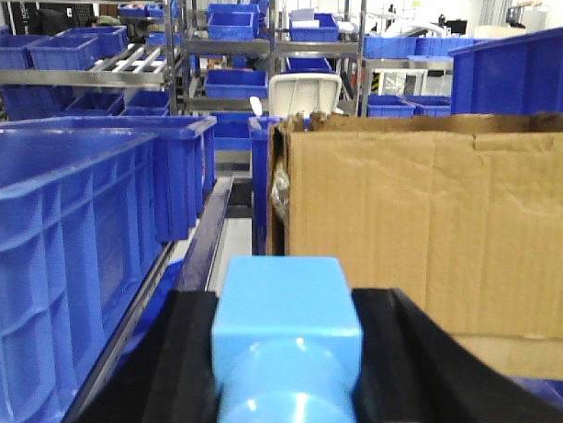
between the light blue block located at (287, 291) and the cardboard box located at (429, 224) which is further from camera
the cardboard box
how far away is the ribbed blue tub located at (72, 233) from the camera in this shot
33.6cm
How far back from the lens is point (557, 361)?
36.6cm
